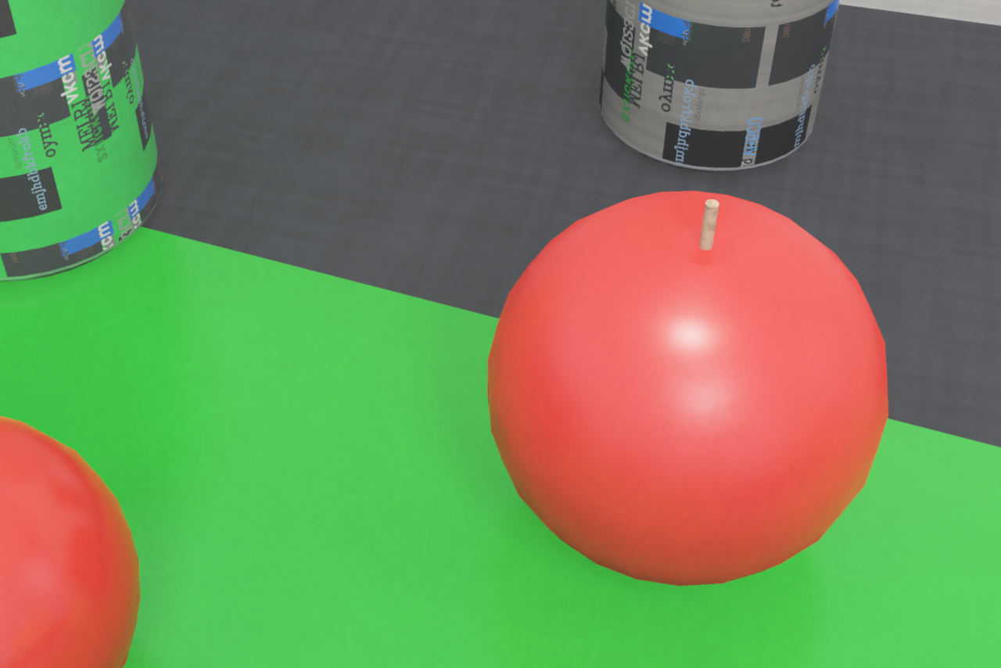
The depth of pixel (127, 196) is 363 mm.
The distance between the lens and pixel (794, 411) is 247 mm.
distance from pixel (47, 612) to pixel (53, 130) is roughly 146 mm
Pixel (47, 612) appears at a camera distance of 228 mm.
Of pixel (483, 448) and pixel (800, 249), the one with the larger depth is pixel (483, 448).
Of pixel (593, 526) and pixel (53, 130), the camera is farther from pixel (53, 130).
